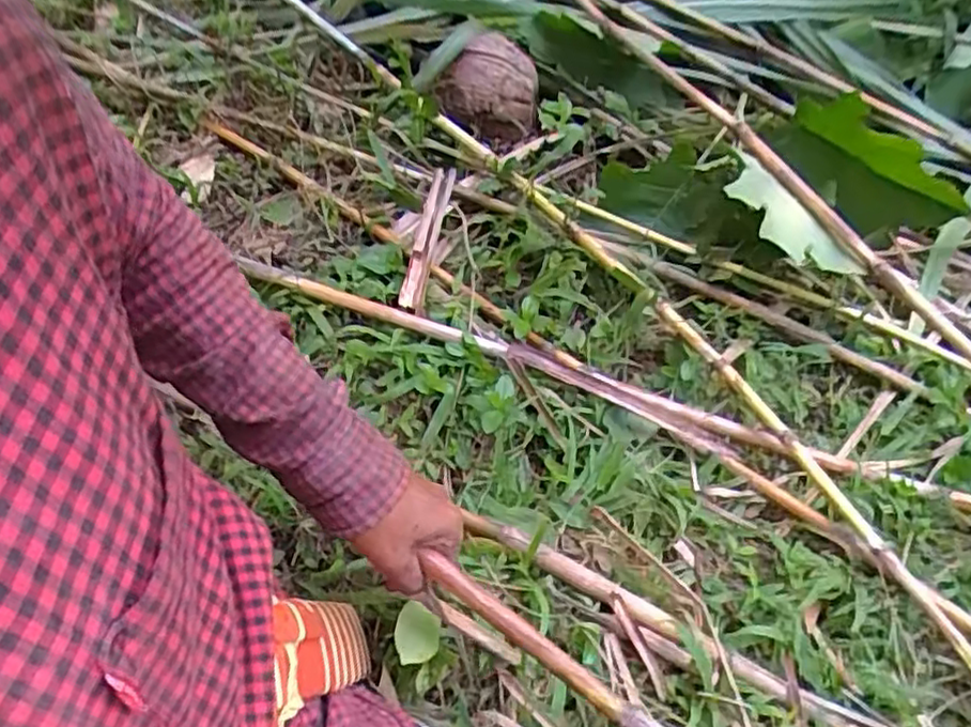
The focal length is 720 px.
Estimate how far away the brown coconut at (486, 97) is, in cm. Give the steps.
Opposite edges: (448, 66), (535, 133)
Real size ≈ 14.8 cm
Size in the image = √((535 - 448)² + (133 - 66)²) = 110 px
Depth = focal length · real size / size in the image = 720 · 14.8 / 110 = 96.9 cm
